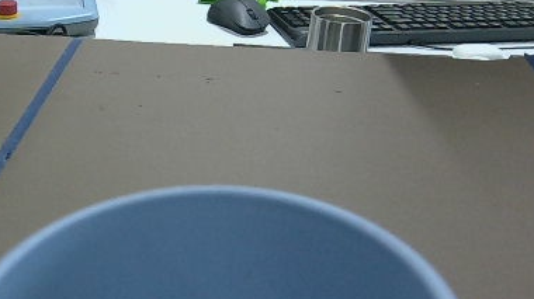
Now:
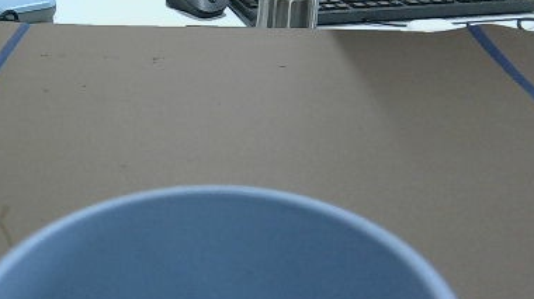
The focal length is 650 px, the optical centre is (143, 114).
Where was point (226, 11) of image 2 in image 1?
[268, 29]
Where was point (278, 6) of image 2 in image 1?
[330, 28]
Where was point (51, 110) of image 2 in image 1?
[109, 129]
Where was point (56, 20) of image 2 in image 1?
[99, 33]
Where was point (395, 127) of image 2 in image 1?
[458, 159]
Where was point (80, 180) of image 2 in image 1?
hidden
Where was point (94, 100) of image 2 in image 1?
[151, 120]
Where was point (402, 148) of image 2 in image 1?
[467, 182]
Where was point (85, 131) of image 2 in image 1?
[144, 152]
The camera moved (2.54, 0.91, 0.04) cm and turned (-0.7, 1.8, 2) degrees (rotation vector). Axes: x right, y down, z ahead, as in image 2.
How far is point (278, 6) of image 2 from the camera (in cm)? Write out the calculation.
In image 1: (330, 28)
Lens distortion: small
With the camera's turn undone = (330, 28) rotated by (0.7, -1.8, -2) degrees = (305, 15)
Parallax in x = 305 - 278 = 27 px
Pixels from centre = 305 - 143 = 162 px
Depth = (focal length × move right - pixels from centre × move ahead) / parallax = (650 × 2.54 - 162 × 0.04) / 27 = (1651 - 6.48) / 27 = 1644.52 / 27 = 60.9 cm
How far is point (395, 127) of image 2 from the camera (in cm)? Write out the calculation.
In image 1: (458, 159)
Lens distortion: small
With the camera's turn undone = (458, 159) rotated by (0.7, -1.8, -2) degrees = (434, 140)
Parallax in x = 434 - 395 = 39 px
Pixels from centre = 434 - 143 = 291 px
Depth = (focal length × move right - pixels from centre × move ahead) / parallax = (650 × 2.54 - 291 × 0.04) / 39 = (1651 - 11.64) / 39 = 1639.36 / 39 = 42.0 cm
